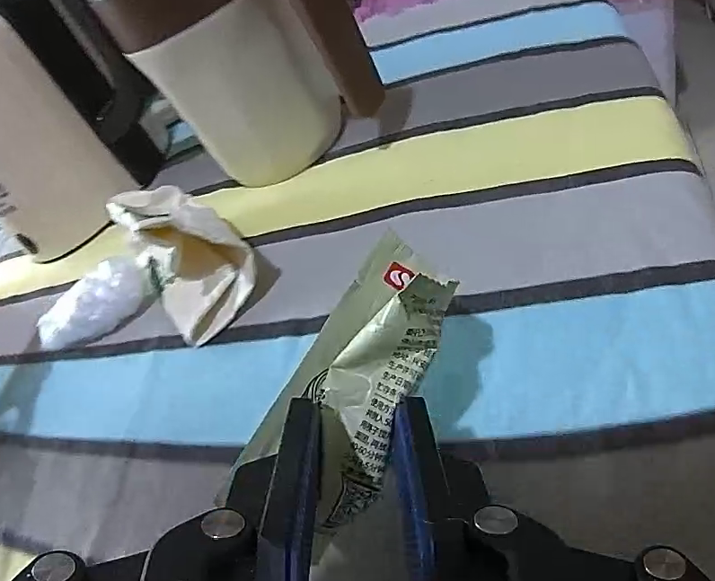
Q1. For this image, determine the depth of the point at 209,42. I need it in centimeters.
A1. 21.2 centimeters, roughly.

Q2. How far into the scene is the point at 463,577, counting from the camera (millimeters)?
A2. Maybe 70 millimeters.

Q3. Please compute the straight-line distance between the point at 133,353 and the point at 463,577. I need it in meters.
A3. Roughly 0.207 meters.

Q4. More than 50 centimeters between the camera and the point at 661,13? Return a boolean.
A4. true

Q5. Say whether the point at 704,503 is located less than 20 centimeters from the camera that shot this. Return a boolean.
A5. true

